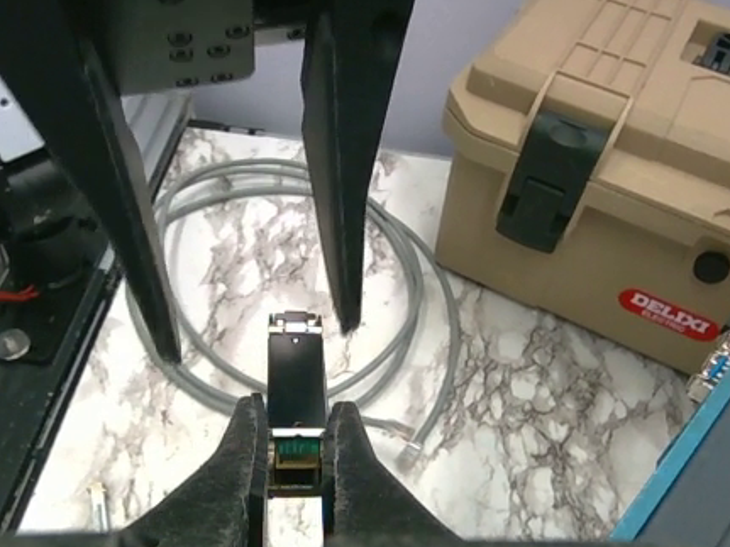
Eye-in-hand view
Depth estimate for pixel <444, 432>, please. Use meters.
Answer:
0.519 meters from the camera.
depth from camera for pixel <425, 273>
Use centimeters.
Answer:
Somewhere near 63.3 centimeters.
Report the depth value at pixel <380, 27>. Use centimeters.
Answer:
That's 14.3 centimeters.
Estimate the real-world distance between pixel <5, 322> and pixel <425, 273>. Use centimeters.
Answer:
Estimated: 37.1 centimeters.
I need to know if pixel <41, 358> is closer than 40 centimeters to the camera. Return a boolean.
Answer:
False
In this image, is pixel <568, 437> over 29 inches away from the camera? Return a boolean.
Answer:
False
